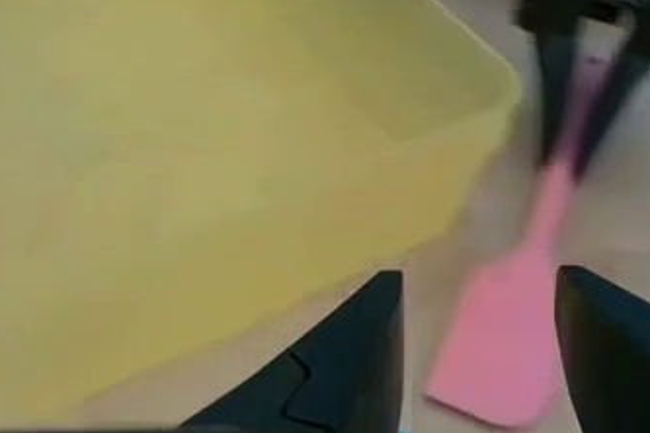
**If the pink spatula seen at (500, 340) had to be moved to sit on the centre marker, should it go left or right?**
Left

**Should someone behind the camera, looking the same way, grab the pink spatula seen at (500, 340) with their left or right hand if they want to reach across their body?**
Left

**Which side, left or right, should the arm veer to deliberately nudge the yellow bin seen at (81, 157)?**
Left

